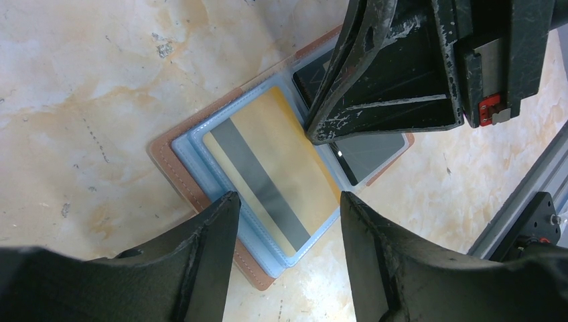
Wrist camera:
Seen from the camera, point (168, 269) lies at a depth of 0.062 m.
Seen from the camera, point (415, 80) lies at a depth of 0.132 m.
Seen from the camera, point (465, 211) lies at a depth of 0.275 m.
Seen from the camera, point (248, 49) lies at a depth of 0.164 m.
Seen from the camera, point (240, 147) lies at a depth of 0.153 m.
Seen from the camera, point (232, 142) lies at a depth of 0.150 m.
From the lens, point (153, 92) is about 0.141 m away.
